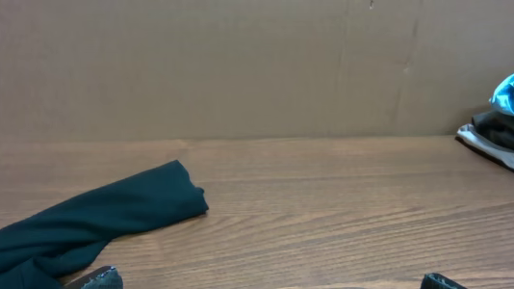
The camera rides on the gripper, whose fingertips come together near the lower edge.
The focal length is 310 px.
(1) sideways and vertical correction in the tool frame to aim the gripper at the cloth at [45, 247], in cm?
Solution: Left: 23.1 centimeters, then down: 13.3 centimeters.
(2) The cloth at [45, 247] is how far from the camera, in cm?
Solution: Approximately 31.5 centimeters.
